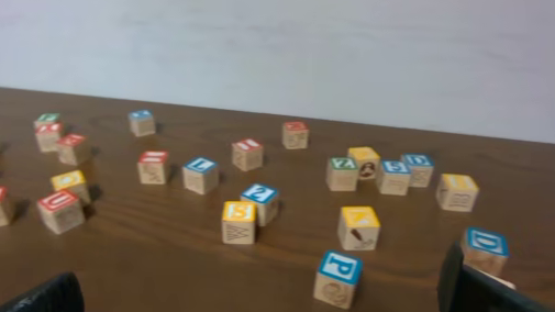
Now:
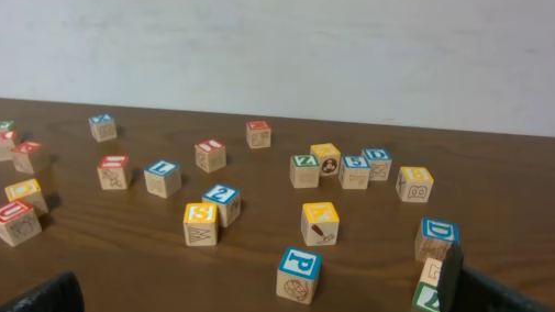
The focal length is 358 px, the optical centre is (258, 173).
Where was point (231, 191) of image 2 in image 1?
[269, 191]
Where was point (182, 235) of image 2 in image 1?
[220, 232]
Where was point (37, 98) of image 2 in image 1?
[80, 92]
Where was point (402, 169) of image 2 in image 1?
[444, 176]
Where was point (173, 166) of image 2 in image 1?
[211, 163]
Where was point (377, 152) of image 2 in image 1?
[418, 157]
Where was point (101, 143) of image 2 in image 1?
[140, 138]
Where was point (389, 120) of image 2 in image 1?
[429, 125]
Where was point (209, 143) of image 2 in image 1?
[246, 142]
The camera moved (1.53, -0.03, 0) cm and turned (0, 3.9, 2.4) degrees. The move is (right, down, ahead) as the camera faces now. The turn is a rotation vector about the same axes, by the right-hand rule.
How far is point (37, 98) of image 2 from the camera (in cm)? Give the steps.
Same point in image 1: (80, 92)
Lens distortion: small
Corrected for the turn = (80, 92) rotated by (0, -3.9, -2.4) degrees = (45, 97)
Parallax in x = 45 - 37 = 8 px, too small to triangulate
Depth by eye: about 66.9 cm
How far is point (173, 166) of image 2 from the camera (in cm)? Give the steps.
Same point in image 1: (211, 163)
Lens distortion: small
Corrected for the turn = (211, 163) rotated by (0, -3.9, -2.4) degrees = (186, 165)
Parallax in x = 186 - 173 = 13 px
Pixels from centre = 186 - 258 = -72 px
Depth = (focal length * move right - pixels from centre * move ahead) / parallax = (358 * 1.53 - (-72) * 0) / 13 = (547.74 - 0) / 13 = 547.74 / 13 = 42.1 cm
